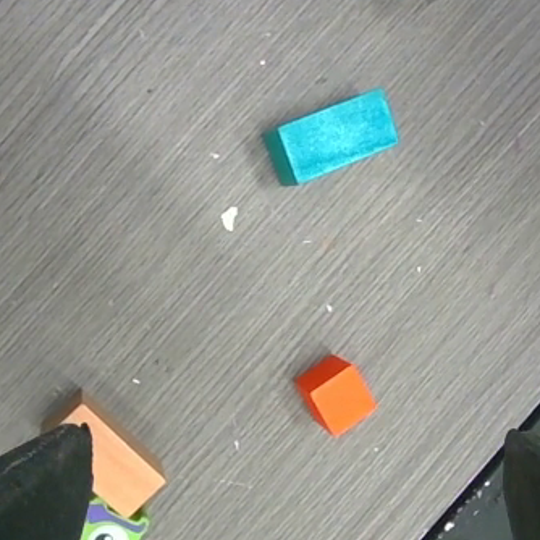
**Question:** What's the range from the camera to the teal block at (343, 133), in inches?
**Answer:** 11.5 inches

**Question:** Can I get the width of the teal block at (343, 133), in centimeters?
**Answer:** 2.3 centimeters

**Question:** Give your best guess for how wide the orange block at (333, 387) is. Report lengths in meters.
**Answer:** 0.027 meters

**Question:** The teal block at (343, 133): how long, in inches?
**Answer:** 2.1 inches

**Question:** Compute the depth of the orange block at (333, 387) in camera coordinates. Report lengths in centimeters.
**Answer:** 31.4 centimeters

